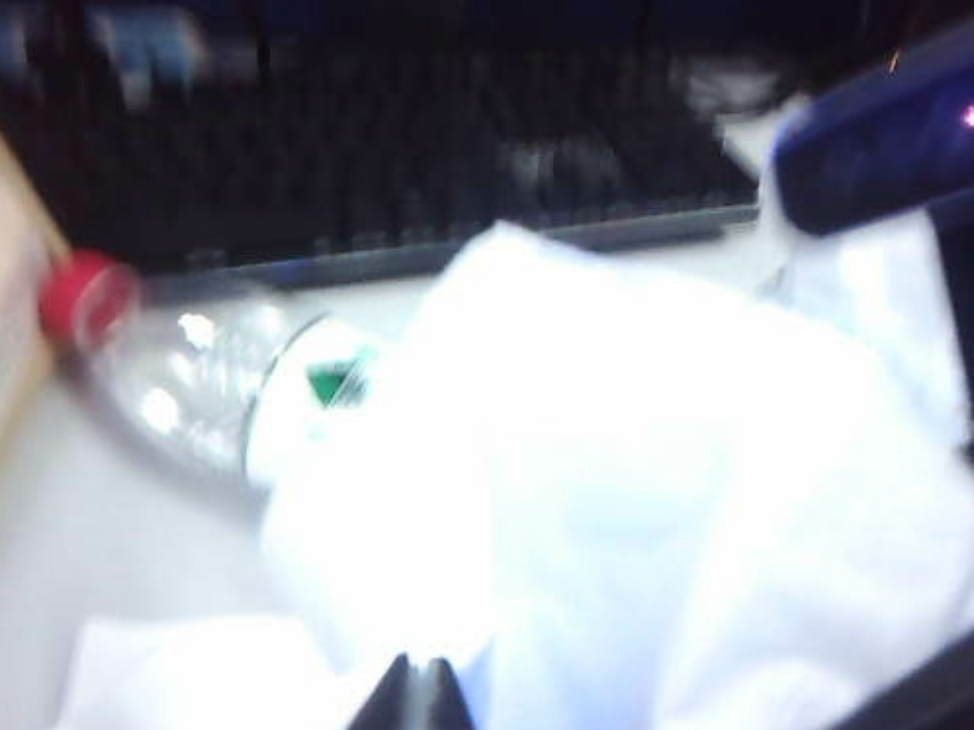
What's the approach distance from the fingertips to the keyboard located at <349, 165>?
Close to 34.2 cm.

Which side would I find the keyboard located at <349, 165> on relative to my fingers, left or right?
I'd say left.

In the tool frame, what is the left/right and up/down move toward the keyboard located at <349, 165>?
The gripper should go 7.0 cm left and 6.4 cm down.

